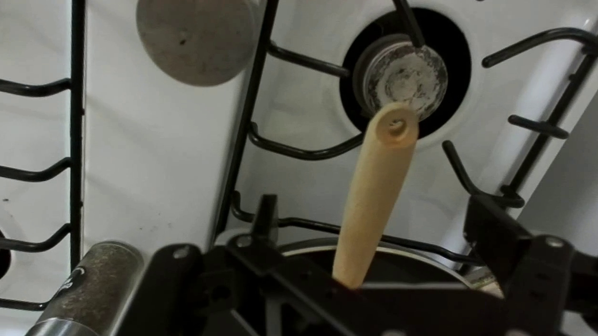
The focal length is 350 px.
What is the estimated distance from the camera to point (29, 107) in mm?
243

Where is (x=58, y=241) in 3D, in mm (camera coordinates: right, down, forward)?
(-177, 54, 261)

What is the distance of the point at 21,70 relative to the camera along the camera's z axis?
0.235 meters

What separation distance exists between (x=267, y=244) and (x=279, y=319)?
0.025 m

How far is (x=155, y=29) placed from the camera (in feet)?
0.436

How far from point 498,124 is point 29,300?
438 millimetres

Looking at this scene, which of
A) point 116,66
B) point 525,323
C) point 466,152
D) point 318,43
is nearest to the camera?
point 525,323

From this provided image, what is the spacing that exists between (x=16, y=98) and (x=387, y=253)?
0.876 ft

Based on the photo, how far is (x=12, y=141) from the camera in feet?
0.838

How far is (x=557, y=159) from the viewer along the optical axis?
0.319m

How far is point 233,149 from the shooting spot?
0.256 meters

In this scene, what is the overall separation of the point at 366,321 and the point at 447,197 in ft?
0.873

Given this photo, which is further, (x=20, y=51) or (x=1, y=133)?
(x=1, y=133)

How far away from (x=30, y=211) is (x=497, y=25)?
385 mm

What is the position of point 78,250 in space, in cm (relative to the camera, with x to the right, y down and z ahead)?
(-17.8, 6.7, 28.6)

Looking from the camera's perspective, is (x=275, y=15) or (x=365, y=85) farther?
(x=365, y=85)

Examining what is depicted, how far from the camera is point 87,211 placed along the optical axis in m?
0.269

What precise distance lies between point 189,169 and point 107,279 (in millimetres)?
95

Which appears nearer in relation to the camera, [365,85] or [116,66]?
[116,66]

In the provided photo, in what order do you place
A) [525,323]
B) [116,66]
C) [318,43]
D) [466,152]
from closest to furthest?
[525,323] → [116,66] → [318,43] → [466,152]

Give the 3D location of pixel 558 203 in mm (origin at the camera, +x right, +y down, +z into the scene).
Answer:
(247, 34, 330)

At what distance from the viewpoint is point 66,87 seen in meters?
0.226

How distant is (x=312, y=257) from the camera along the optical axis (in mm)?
210
